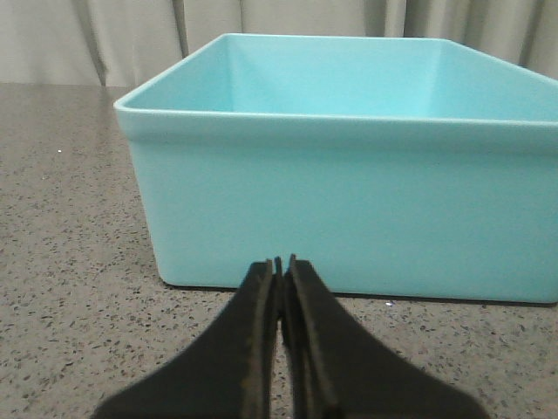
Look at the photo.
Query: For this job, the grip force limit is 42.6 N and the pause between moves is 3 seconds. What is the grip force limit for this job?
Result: The grip force limit is 42.6 N.
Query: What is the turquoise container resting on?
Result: It is resting on a speckled grey-brown surface.
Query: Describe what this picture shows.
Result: An open light turquoise container sits on a speckled grey-brown surface, with pale folds of material behind it and dark gripper fingers at the bottom edge.
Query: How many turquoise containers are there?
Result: There is one turquoise container.
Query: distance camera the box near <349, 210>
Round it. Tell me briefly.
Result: The camera is separated from the box near <349, 210> by 20 centimeters.
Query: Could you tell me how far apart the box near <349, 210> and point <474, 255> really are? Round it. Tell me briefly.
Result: The distance of the box near <349, 210> from point <474, 255> is about 7 centimeters.
